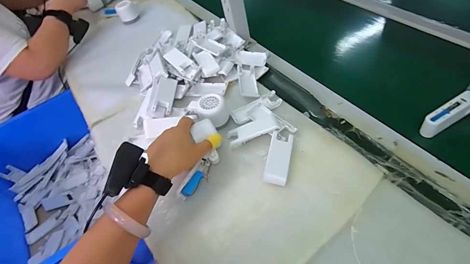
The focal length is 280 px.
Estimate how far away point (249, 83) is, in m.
0.602
